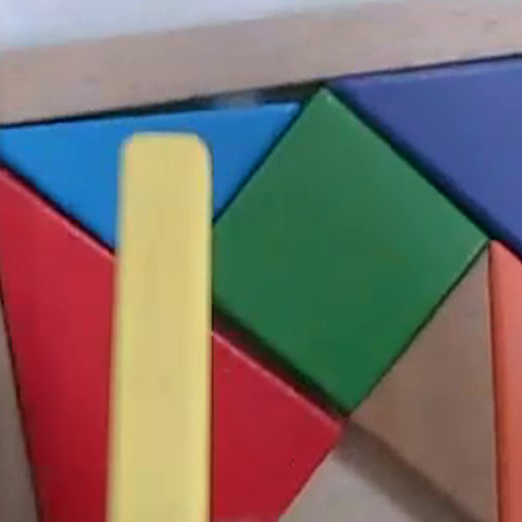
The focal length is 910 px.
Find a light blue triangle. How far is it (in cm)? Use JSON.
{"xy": [67, 160], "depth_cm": 12.8}
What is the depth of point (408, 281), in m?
0.137
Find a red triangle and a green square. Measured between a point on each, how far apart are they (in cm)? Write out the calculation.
Red triangle: at (59, 349), depth ≈ 13.4 cm
Green square: at (343, 246), depth ≈ 13.5 cm
Difference in the image plane ≈ 4.4 cm
Depth difference = 13.5 - 13.4 = 0.1 cm
Total distance = √(difference in the image plane² + depth difference²) = √(4.4² + 0.1²) = 4.4 cm
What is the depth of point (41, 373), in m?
0.135
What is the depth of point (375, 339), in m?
0.138
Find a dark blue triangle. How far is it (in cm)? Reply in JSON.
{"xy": [520, 148], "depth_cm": 13.3}
